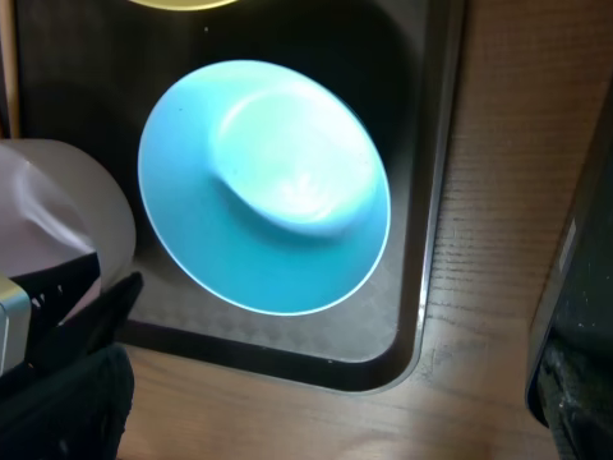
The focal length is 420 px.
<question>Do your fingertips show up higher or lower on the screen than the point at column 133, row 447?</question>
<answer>Higher.</answer>
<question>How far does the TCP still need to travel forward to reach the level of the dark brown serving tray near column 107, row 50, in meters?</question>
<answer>About 0.169 m.</answer>
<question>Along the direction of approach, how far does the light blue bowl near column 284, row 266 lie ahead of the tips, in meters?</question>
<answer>About 0.128 m.</answer>
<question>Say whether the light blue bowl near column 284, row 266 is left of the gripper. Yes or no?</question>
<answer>Yes.</answer>
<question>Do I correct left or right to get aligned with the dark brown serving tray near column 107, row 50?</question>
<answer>Left.</answer>
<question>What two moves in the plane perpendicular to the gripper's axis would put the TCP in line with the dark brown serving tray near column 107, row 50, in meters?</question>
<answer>Left 0.119 m and up 0.066 m.</answer>
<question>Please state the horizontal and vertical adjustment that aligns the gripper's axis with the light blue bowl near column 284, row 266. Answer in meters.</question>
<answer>Left 0.024 m and down 0.043 m.</answer>
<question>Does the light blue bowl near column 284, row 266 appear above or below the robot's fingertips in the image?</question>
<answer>Above.</answer>
